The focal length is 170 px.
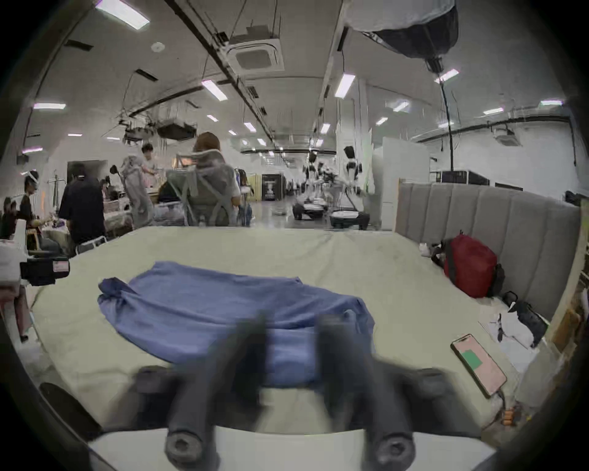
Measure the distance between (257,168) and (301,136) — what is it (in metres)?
2.535

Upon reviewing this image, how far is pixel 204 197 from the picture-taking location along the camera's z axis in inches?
43.54

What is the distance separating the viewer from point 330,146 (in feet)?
22.304

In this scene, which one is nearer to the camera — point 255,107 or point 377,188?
point 377,188

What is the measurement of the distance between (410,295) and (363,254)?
321 millimetres

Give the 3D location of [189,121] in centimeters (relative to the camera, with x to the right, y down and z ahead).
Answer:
(-439.3, -476.3, 538.0)

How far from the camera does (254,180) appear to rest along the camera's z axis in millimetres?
6816

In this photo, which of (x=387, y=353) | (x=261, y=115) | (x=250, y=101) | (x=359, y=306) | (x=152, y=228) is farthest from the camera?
(x=261, y=115)

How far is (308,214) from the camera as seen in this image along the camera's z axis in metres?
3.804

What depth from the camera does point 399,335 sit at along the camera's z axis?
0.270 meters

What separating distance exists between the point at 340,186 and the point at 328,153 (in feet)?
14.550

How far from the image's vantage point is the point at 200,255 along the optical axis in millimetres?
639

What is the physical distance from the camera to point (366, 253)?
70.4cm

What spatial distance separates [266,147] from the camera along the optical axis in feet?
23.608

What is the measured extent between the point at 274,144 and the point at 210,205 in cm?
717.1

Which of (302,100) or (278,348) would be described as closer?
(278,348)

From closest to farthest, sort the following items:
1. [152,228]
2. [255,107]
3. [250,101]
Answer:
1. [152,228]
2. [250,101]
3. [255,107]

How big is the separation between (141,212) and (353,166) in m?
3.022

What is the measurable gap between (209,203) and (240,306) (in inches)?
40.44

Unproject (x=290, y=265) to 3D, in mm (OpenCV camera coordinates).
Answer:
(-12, 101, 597)

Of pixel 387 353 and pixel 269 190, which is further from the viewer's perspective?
pixel 269 190

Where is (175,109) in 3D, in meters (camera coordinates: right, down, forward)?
(-4.825, -5.109, 4.697)

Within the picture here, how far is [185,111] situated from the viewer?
16.584 feet
